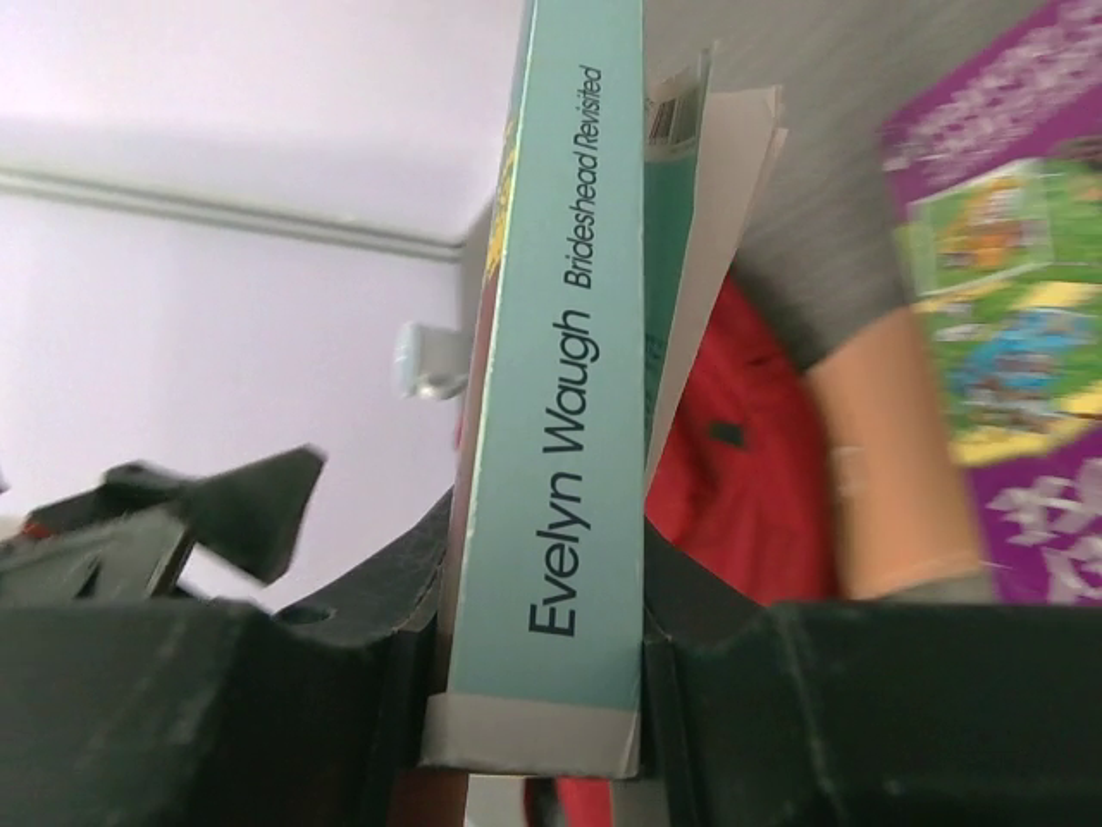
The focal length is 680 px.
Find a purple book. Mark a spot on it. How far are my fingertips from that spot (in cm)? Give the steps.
Where the fingertips would meet: at (540, 494), depth ≈ 14.9 cm
Purple book: at (992, 155), depth ≈ 23.0 cm
Forward = object depth - fingertip depth = 23.0 - 14.9 = 8.1 cm
Right of the fingertips ≈ 15.4 cm
Down from the fingertips ≈ -10.7 cm
Straight-line distance = √(forward² + right² + down²) = √(8.1² + 15.4² + (-10.7)²) = 20.4 cm
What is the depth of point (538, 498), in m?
0.075
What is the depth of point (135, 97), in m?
0.651
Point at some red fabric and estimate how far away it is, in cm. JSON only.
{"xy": [744, 509], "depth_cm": 32.8}
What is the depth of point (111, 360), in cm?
77.1
